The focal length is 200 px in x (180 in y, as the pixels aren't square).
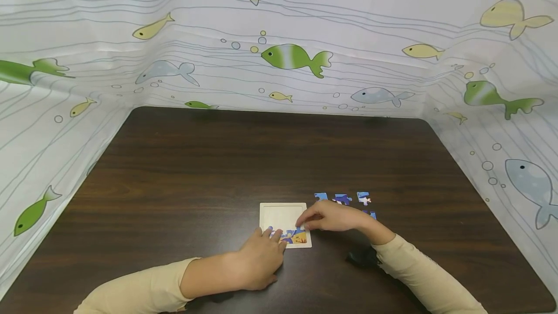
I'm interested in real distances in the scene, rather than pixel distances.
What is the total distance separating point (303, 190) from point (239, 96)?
1.164ft

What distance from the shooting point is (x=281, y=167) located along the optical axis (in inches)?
21.80

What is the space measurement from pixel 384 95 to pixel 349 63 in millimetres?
157

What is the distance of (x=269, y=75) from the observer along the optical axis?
0.536 m

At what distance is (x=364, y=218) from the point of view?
14.41 inches

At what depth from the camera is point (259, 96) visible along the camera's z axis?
23.54 inches

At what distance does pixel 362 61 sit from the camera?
19.14 inches

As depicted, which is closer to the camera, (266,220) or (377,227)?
(377,227)

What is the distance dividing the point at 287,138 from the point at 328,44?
11.47 inches

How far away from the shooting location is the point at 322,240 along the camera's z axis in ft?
1.453

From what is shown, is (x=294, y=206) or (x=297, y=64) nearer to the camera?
(x=294, y=206)

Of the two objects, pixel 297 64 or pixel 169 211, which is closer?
pixel 169 211

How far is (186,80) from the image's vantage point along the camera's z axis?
21.89 inches

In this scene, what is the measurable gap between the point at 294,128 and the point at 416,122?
0.447 m

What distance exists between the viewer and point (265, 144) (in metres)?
0.601

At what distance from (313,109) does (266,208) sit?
1.215ft

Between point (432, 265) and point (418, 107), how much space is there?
54.8 centimetres

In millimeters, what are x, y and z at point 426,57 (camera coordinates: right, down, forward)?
(328, -253, 462)

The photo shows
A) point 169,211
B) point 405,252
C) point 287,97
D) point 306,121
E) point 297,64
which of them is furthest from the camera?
point 306,121

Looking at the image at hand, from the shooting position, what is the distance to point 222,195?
1.583 feet

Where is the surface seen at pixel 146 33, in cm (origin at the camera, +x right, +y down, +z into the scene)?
(-26.4, -26.3, 39.0)

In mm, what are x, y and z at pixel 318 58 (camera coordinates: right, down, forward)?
(87, -268, 497)

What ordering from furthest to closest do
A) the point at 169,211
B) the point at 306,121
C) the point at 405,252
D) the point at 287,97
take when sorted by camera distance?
1. the point at 306,121
2. the point at 287,97
3. the point at 169,211
4. the point at 405,252
